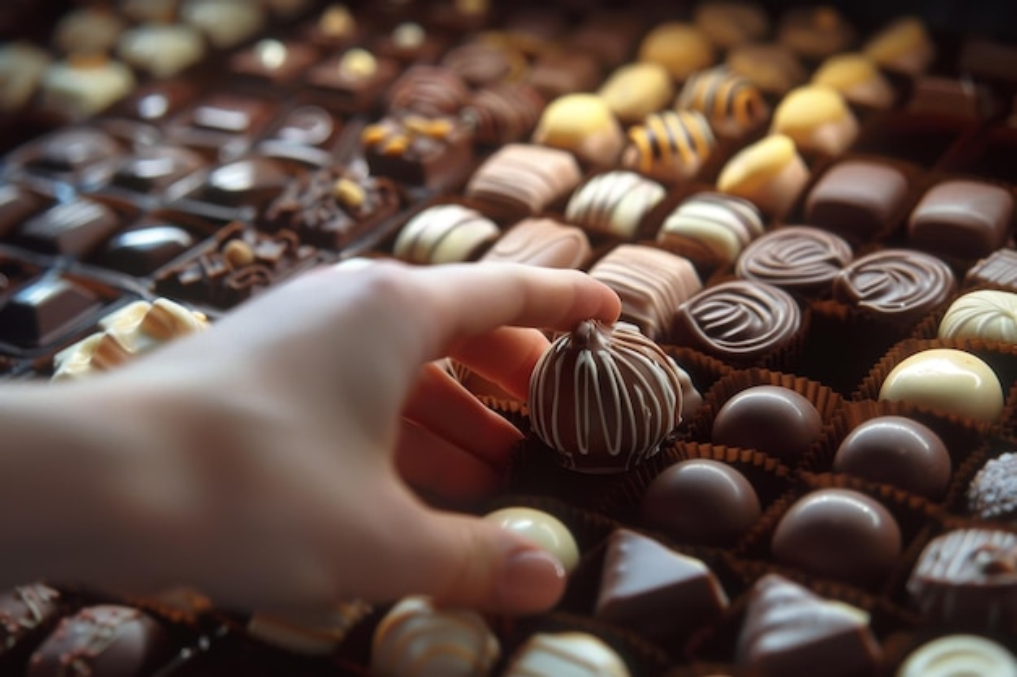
How wide must the gripper open to fit around the swirl-patterned chocolate at (605, 396)? In centimeters, please. Return JSON. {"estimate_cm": 3.2}
Can you estimate how wide the glossy chocolate surface at (839, 536) actually is? In centimeters, please. Return JSON. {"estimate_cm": 2.4}
